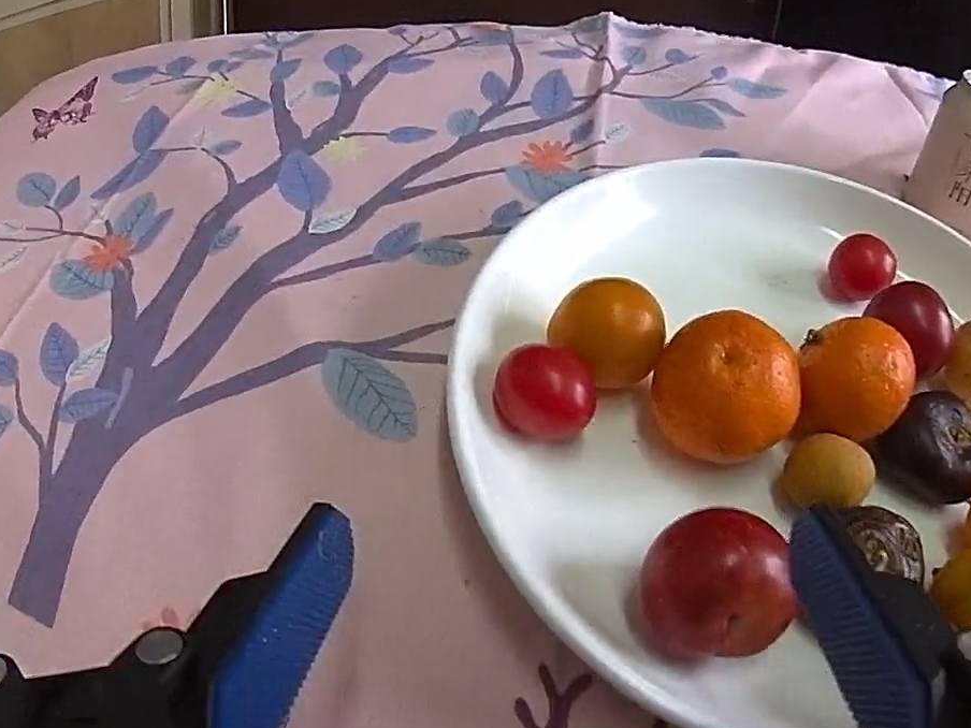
Q1. Is it untrue that the red cherry tomato at [546, 393] is not right of the yellow fruit at [826, 470]?
A1. No

Q2. From the viewpoint of someone looking back toward the camera, is the yellow fruit at [826, 470] right of the red cherry tomato at [546, 393]?
A2. No

